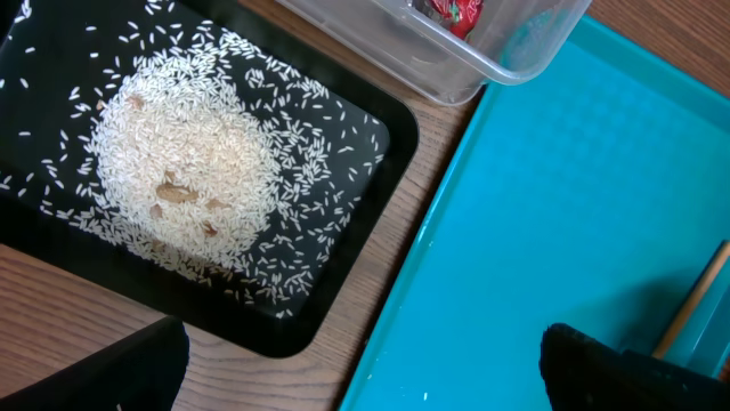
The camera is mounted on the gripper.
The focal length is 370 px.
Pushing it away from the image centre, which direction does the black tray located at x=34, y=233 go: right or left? left
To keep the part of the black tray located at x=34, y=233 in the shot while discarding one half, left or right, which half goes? right
